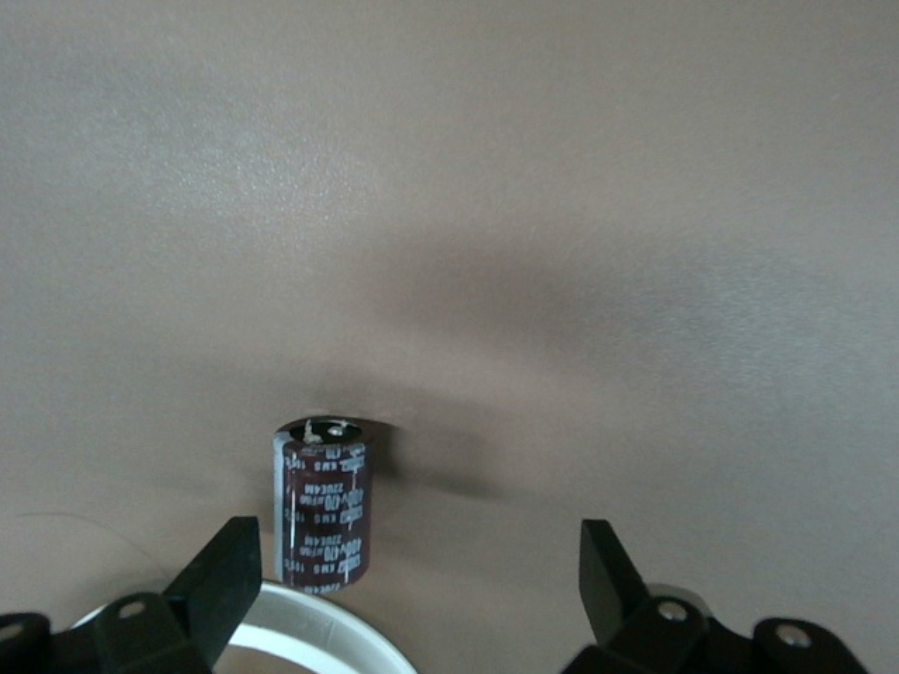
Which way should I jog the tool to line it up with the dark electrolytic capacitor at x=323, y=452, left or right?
left
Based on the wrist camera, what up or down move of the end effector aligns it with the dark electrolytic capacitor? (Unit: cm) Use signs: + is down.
-3.2
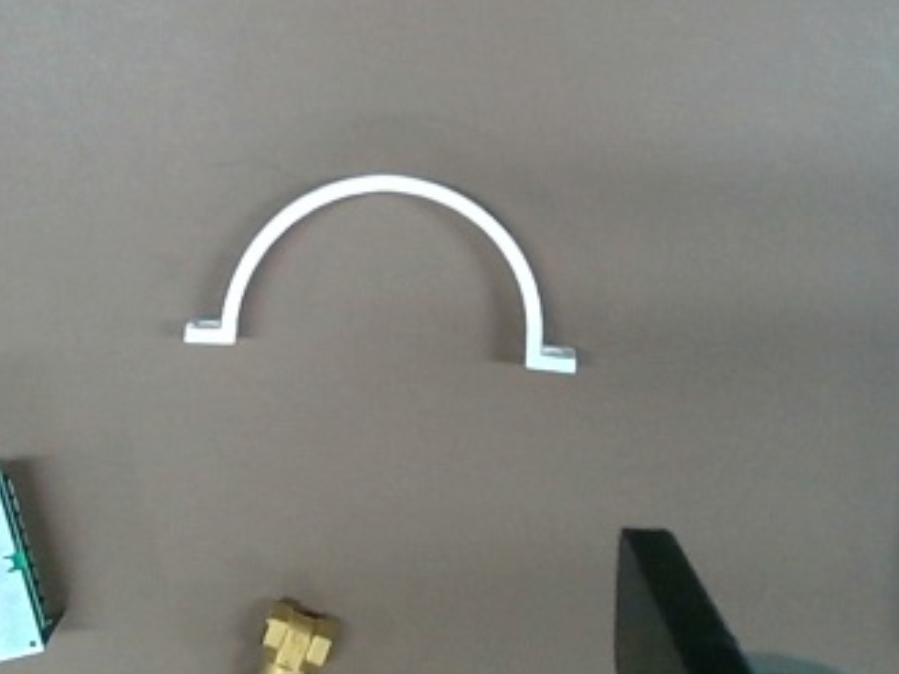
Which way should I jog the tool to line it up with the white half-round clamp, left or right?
right
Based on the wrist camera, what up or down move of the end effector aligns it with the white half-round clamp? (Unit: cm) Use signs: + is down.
-3.0
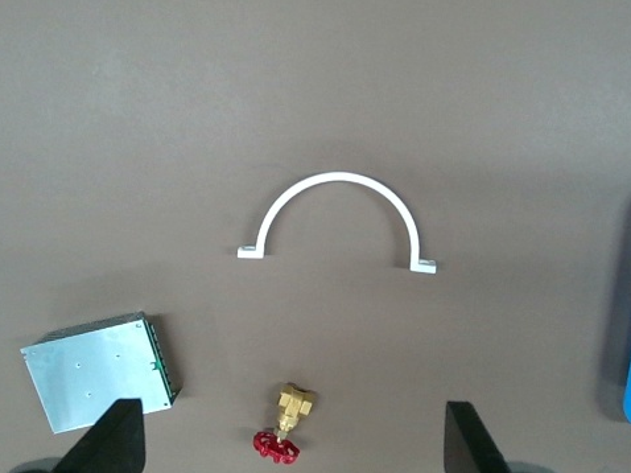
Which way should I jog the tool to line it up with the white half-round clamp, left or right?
right
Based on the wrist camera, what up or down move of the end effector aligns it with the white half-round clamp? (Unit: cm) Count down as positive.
-0.2
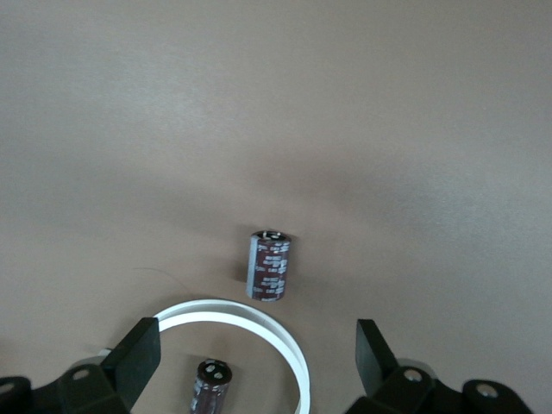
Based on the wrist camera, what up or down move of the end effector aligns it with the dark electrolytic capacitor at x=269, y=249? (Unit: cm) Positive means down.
-2.8
